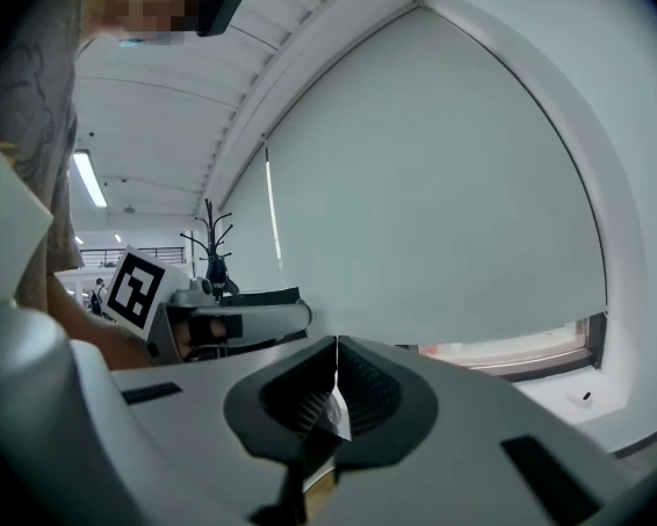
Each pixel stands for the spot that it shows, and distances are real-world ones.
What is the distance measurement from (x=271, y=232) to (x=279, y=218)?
0.560 feet

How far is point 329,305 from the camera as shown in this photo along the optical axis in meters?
1.04

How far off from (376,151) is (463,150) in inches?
15.46

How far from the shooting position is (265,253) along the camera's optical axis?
154.8 centimetres

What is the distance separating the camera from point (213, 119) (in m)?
1.38

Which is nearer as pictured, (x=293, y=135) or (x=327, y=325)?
(x=327, y=325)

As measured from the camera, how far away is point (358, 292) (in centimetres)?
88.4

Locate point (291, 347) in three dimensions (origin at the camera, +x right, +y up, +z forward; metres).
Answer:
(-0.020, -0.046, 0.091)

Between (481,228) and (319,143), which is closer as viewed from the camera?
(481,228)

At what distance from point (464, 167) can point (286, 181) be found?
1160mm

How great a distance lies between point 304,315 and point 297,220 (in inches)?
42.86

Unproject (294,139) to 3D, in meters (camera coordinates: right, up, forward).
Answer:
(-0.276, 0.934, 1.162)

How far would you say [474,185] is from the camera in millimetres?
476

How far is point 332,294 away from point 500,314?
81.1 centimetres

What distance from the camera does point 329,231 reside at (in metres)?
0.98

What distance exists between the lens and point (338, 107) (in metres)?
0.85

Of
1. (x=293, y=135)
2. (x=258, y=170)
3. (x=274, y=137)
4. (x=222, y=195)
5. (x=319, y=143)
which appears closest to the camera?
(x=319, y=143)

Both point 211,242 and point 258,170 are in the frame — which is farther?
point 258,170

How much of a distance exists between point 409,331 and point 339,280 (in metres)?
0.44

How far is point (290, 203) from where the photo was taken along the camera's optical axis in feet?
4.03

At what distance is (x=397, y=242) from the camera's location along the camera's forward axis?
71.6 centimetres

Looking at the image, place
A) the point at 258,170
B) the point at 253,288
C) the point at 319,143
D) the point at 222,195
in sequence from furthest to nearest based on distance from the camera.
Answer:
1. the point at 222,195
2. the point at 253,288
3. the point at 258,170
4. the point at 319,143

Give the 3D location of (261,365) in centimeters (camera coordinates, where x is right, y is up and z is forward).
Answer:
(-2.9, -4.4, 6.9)
